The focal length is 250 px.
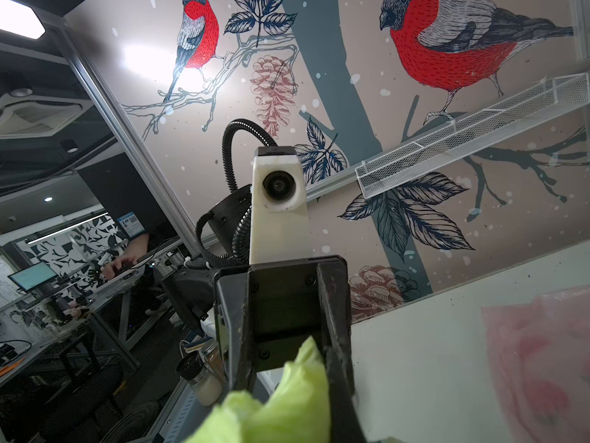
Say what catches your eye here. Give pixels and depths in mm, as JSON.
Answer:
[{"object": "bag", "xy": [290, 402], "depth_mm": 70}]

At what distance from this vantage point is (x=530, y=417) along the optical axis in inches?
13.18

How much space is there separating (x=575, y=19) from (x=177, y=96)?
883 millimetres

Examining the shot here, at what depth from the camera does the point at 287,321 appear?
179 millimetres

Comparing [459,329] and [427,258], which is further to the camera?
[427,258]

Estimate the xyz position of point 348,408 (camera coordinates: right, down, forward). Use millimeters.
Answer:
(15, 46, 66)

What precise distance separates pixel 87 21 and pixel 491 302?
1.090m

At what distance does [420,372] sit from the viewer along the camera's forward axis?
1.569 ft

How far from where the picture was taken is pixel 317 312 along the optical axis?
6.98 inches

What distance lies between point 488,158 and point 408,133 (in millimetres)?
206

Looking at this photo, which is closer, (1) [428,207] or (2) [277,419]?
(2) [277,419]

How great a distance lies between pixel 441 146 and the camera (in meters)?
0.529

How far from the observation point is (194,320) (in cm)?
48.8

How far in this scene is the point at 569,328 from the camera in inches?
15.77

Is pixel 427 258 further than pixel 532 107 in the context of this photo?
Yes

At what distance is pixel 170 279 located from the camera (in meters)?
0.473

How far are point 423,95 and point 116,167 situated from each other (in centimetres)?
85.7

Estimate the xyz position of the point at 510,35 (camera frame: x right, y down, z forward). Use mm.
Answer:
(460, -369, 479)
